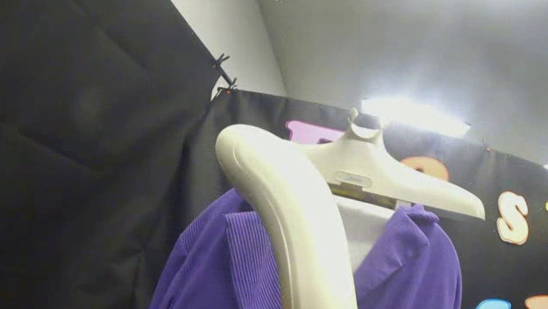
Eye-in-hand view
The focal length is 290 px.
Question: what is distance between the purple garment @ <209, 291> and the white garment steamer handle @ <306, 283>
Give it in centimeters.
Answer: It comes to 20.3 cm.

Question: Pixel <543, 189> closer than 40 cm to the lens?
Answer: No.

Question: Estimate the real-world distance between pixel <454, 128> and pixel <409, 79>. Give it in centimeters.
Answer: Around 84.8 cm.

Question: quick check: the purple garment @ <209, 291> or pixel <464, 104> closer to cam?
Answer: The purple garment @ <209, 291> is nearer the lens.

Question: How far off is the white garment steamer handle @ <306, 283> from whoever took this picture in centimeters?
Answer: Estimated at 9.8 cm.

